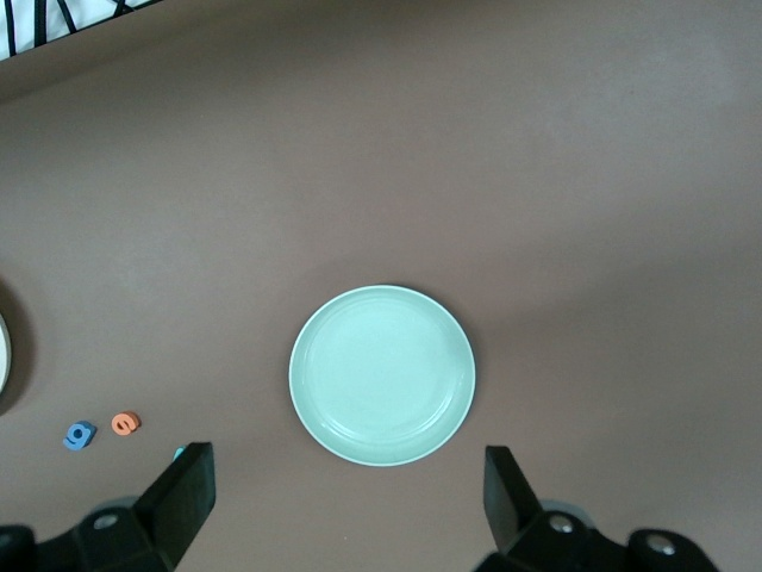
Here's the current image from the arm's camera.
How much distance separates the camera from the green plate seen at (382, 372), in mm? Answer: The camera is 510 millimetres from the green plate seen at (382, 372).
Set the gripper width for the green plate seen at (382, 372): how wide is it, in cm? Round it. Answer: About 20 centimetres, judging by the image.
